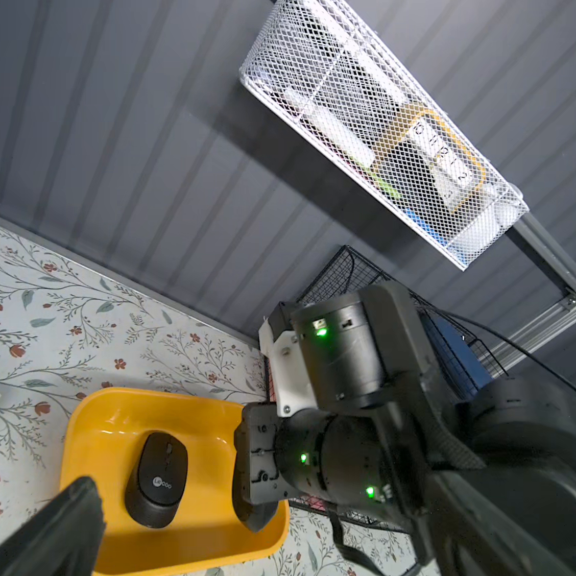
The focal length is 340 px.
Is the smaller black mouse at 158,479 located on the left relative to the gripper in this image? yes
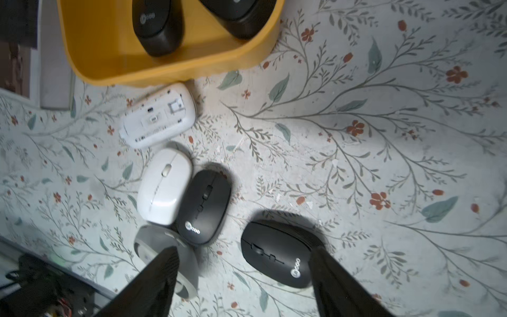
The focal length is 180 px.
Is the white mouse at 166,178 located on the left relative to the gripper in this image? yes
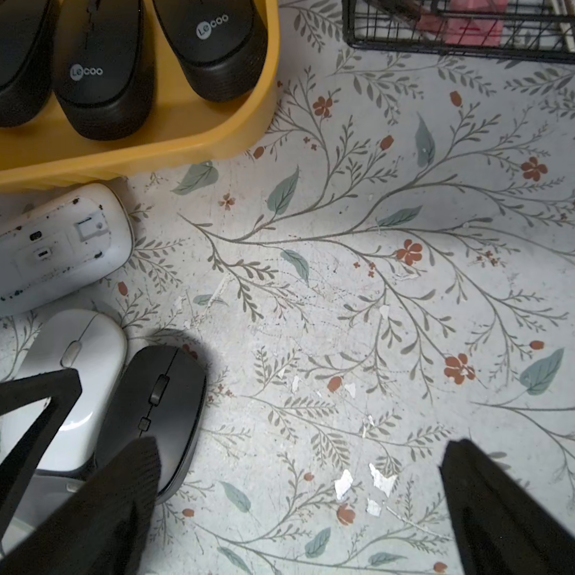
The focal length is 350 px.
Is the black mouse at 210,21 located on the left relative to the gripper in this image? yes
